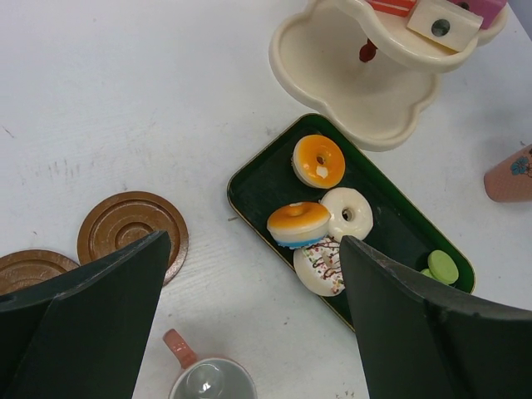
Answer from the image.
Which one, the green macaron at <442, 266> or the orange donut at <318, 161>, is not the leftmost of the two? the green macaron
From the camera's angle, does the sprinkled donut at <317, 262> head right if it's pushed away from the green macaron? no
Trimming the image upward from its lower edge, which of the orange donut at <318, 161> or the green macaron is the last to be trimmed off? the orange donut
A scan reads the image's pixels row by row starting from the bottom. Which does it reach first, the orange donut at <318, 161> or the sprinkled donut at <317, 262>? the sprinkled donut
